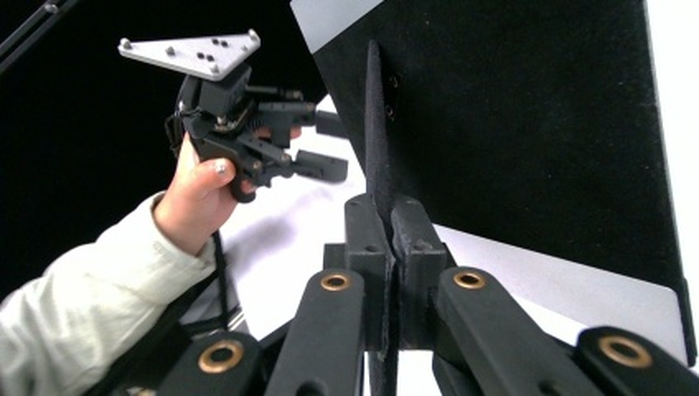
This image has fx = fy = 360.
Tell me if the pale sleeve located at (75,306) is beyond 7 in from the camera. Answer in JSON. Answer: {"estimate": true}
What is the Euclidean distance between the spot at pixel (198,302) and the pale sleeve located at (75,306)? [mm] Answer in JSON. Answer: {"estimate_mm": 1104}
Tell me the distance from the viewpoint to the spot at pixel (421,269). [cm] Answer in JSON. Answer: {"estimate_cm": 7.7}
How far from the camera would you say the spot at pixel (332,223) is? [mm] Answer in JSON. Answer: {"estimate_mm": 350}
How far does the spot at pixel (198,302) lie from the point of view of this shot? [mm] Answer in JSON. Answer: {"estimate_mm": 1378}
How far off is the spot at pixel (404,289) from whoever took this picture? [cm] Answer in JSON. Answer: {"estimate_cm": 8.0}
